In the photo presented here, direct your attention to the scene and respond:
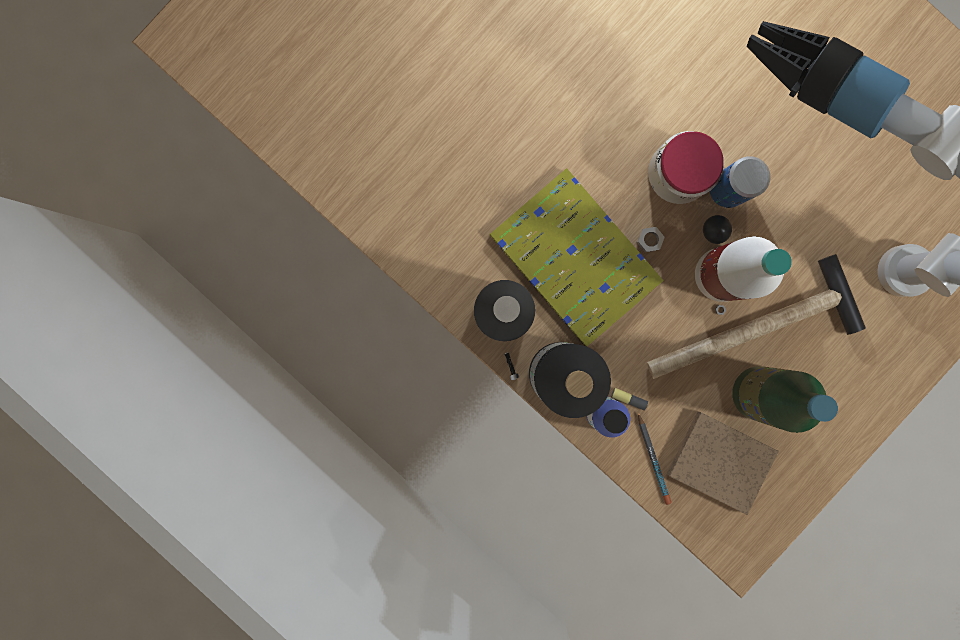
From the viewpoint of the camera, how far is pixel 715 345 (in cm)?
156.7

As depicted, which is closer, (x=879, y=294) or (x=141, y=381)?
(x=141, y=381)

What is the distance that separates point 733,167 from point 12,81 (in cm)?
155.8

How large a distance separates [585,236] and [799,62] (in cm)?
41.2

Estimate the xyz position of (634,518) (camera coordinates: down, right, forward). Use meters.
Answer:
(0.402, 0.313, 2.307)

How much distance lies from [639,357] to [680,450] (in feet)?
0.460

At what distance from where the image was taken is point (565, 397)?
1.317 meters

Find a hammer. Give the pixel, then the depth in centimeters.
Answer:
(772, 322), 156.7 centimeters

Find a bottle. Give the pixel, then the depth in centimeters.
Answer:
(742,270), 137.3 centimeters

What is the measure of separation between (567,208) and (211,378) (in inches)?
23.33

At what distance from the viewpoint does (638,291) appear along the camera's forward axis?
157.6 cm

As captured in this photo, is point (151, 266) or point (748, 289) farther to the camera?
point (151, 266)

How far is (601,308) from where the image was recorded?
1.576 m

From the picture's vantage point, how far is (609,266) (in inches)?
62.05

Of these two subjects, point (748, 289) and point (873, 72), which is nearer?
point (873, 72)

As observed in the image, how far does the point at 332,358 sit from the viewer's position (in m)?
2.309

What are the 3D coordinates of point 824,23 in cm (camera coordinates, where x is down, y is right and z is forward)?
(-41.5, 48.2, 159.6)

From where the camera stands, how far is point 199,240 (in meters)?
2.310

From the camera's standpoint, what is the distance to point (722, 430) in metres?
1.567
